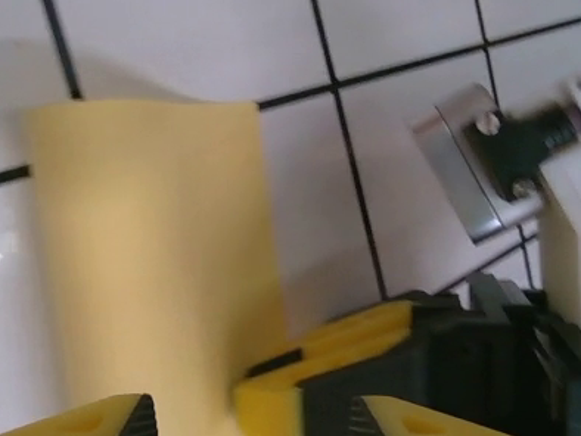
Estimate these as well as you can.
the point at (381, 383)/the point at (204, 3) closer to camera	point at (381, 383)
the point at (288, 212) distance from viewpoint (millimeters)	215
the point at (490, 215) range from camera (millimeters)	161
